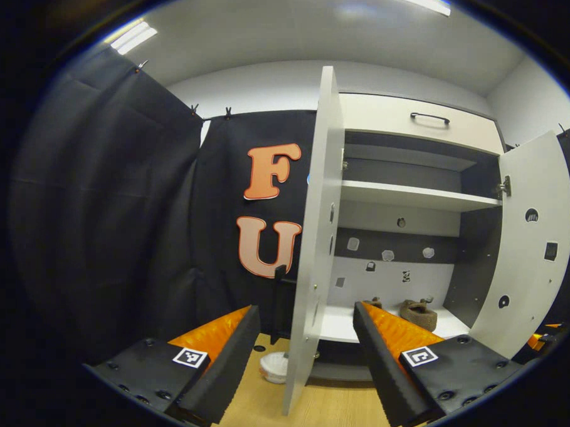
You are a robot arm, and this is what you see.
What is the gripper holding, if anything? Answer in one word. Nothing
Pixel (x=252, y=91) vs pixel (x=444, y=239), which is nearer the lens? pixel (x=444, y=239)
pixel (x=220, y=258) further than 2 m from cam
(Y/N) N.
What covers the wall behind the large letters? Black fabric
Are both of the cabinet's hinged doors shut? No, they are open
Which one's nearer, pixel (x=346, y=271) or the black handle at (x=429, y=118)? black handle at (x=429, y=118)
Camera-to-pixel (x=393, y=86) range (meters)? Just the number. 0.899
